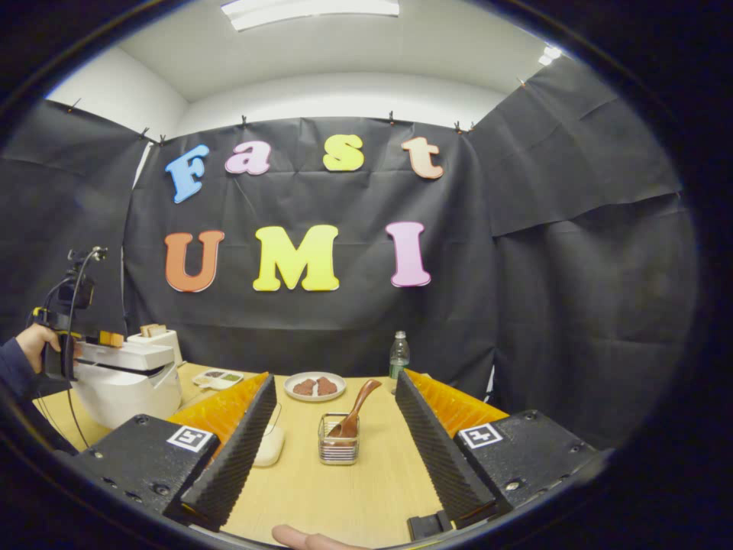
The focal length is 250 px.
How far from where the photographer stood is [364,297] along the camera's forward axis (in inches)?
40.01

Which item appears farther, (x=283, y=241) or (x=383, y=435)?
(x=283, y=241)

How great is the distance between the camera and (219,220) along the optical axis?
38.03 inches

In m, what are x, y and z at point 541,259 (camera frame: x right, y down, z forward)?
(0.703, -0.073, 0.788)

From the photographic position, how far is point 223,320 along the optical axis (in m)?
0.915

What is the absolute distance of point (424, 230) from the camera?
1049mm

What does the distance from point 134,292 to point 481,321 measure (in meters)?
1.703

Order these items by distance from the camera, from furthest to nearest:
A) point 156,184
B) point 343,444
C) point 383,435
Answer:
1. point 156,184
2. point 383,435
3. point 343,444

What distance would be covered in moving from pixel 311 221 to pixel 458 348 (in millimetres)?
929

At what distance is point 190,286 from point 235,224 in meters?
0.389

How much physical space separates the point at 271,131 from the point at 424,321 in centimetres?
131.3

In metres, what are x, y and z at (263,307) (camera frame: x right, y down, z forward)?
(-0.432, 0.155, 0.959)

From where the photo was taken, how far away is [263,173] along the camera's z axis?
101.2 cm

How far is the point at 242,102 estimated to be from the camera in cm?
105.7

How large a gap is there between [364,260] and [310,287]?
0.862 ft

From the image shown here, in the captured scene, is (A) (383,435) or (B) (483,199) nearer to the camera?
(A) (383,435)

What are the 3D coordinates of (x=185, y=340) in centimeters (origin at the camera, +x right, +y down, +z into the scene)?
(-82.0, 34.3, 86.2)

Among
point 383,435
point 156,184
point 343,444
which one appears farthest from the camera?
point 156,184

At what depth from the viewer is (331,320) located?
987 millimetres

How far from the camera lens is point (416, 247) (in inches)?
41.26

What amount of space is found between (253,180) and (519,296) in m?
1.345

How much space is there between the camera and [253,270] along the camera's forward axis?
3.220 ft

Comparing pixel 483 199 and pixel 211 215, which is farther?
pixel 483 199
